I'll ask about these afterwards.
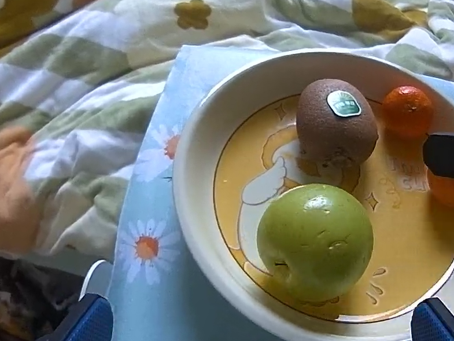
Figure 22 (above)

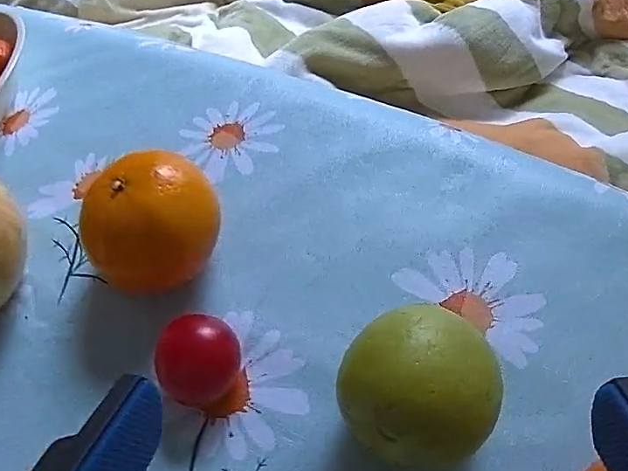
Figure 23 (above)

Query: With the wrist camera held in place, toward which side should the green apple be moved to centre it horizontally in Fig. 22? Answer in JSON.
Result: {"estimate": "left"}
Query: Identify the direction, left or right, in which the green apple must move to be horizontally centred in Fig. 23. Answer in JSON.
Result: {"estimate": "left"}
